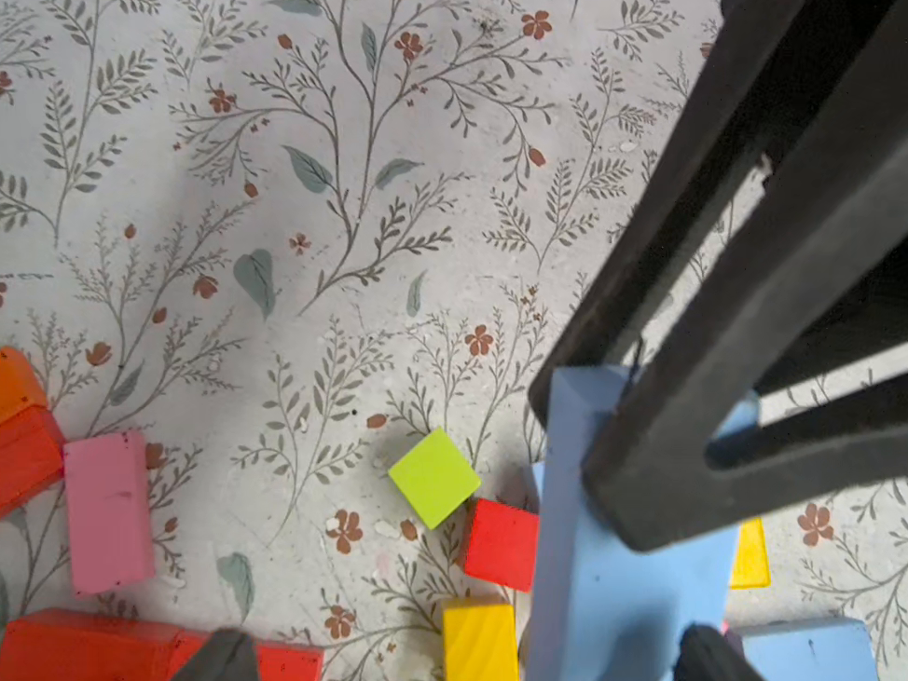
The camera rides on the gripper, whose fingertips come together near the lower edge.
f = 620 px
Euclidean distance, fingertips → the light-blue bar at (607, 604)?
roughly 2.1 centimeters
